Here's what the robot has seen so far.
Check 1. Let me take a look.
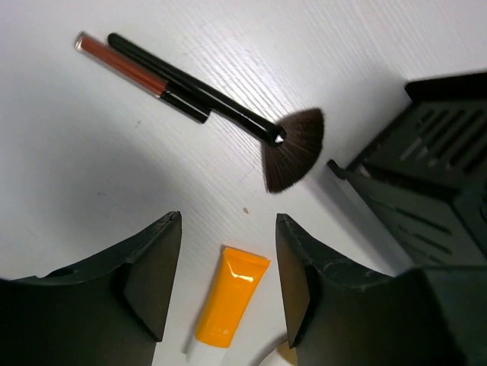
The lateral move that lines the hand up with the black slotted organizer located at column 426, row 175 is twelve centimetres right.
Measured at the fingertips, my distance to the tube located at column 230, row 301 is fifteen centimetres.
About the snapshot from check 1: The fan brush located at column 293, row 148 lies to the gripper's right.
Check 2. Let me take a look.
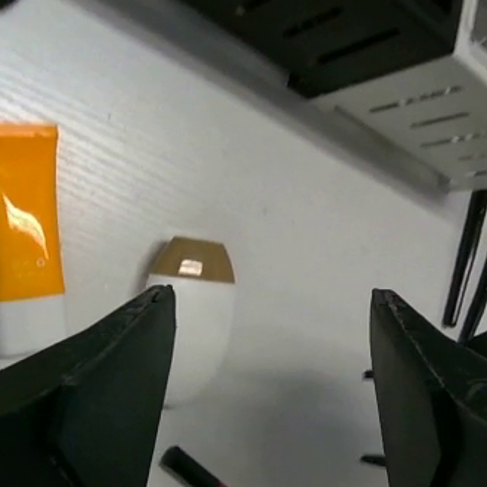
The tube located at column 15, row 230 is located nineteen centimetres from the end effector's fingertips.
